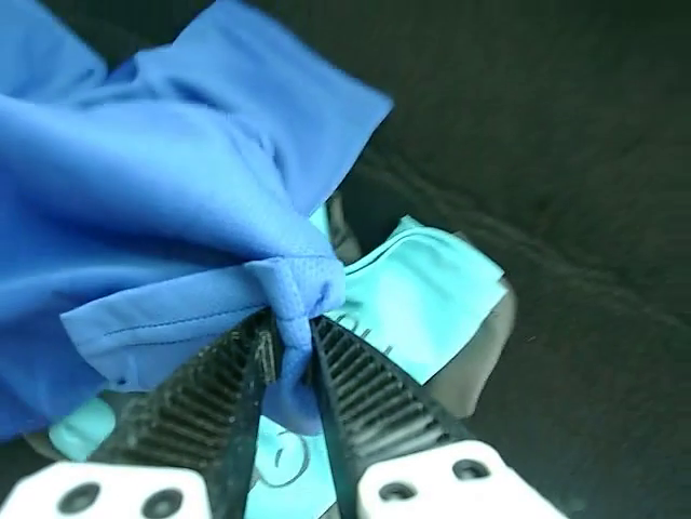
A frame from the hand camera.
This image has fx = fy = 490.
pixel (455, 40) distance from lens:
9.6 inches
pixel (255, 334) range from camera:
4.8 inches
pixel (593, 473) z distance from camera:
10.2 inches
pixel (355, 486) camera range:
3.1 inches
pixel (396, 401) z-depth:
3.8 inches
